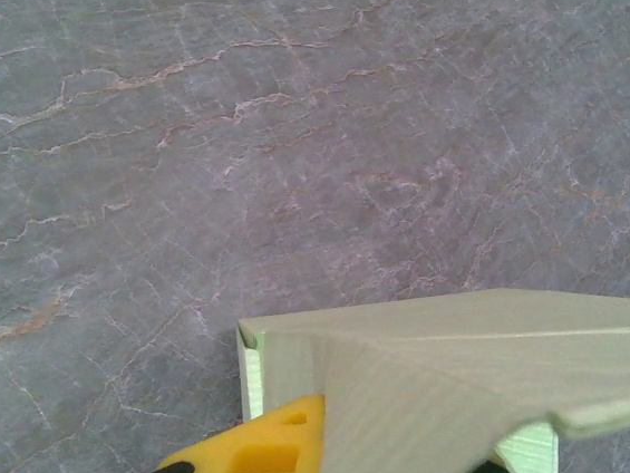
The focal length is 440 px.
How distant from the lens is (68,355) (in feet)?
0.669

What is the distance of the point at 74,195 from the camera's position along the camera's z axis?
0.737 ft

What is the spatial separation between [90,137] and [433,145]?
0.709ft

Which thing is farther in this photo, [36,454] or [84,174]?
[84,174]

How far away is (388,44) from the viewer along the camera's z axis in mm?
322

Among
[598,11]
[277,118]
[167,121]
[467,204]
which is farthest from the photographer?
[598,11]

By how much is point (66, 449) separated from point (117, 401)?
27 mm

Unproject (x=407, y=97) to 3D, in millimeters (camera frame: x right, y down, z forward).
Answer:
(66, -99, 314)

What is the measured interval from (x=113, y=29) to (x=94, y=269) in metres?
0.142

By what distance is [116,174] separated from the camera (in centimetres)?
23.4

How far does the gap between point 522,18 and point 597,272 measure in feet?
0.748

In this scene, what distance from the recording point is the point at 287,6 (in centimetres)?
30.2

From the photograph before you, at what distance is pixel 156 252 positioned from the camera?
0.229 meters

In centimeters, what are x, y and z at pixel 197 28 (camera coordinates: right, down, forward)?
(-7.3, -12.9, 27.5)

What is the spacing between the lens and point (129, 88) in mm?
250

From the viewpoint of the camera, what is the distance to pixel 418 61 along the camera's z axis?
327 millimetres

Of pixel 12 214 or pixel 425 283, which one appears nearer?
pixel 12 214
